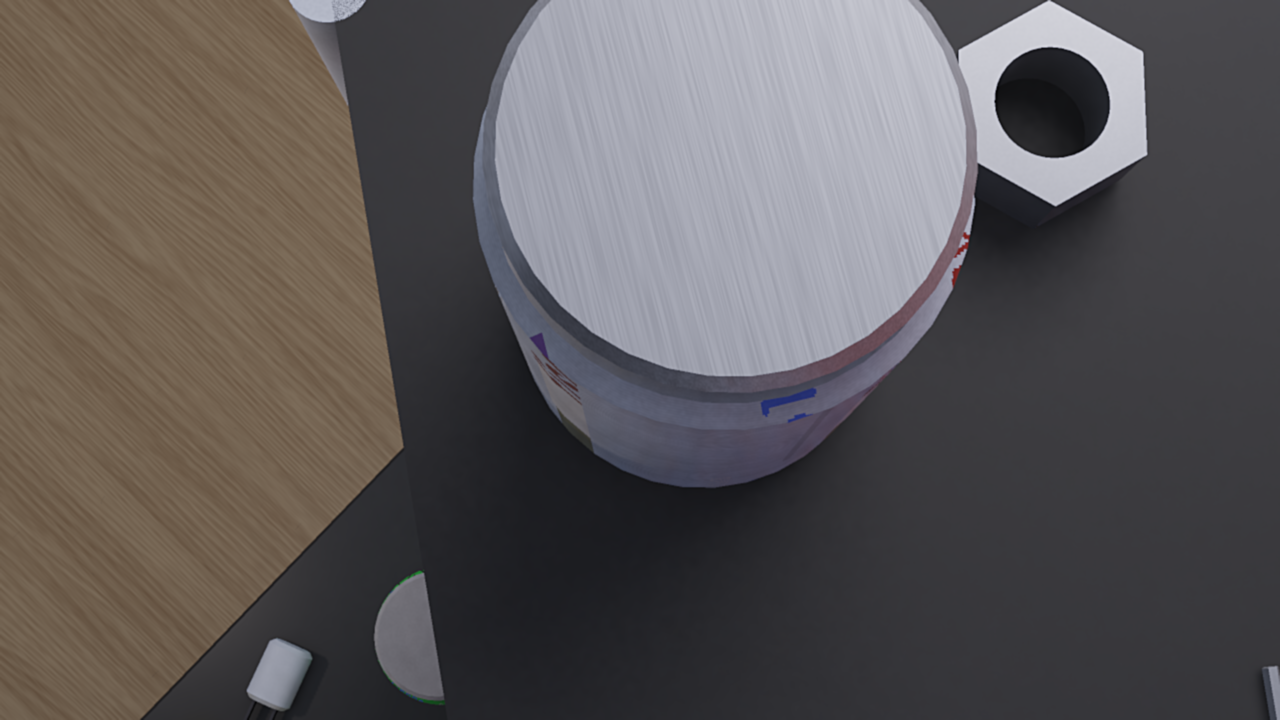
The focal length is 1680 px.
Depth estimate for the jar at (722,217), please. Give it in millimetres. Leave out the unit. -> 236
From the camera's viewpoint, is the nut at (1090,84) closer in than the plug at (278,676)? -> yes
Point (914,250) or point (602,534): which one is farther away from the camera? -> point (602,534)
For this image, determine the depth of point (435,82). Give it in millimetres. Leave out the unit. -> 371
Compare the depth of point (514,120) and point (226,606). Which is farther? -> point (226,606)
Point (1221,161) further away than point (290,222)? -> no
